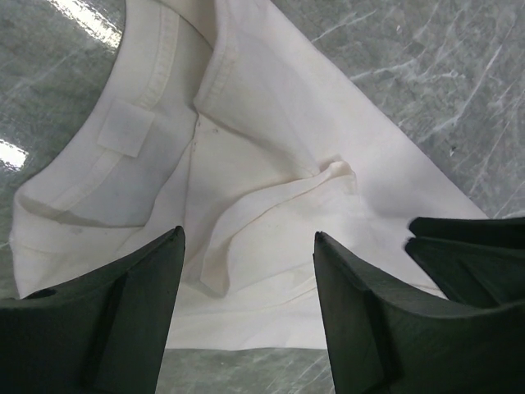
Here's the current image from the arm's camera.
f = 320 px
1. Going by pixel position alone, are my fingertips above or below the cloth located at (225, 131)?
Below.
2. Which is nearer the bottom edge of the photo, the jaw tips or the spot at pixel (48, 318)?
The spot at pixel (48, 318).
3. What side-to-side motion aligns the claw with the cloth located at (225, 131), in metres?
Left by 0.022 m.
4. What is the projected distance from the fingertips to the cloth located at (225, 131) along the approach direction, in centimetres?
10.4 cm.
